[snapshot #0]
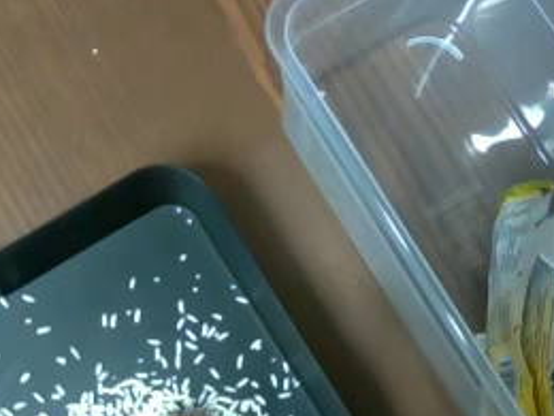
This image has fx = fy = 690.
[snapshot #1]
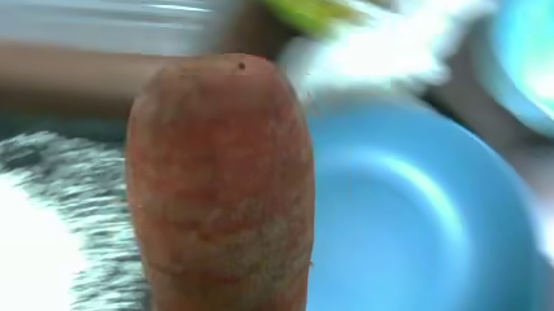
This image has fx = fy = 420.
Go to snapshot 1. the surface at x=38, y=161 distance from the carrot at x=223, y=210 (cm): 26
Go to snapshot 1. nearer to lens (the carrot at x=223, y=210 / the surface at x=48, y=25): carrot at x=223, y=210
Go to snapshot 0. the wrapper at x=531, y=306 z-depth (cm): 29
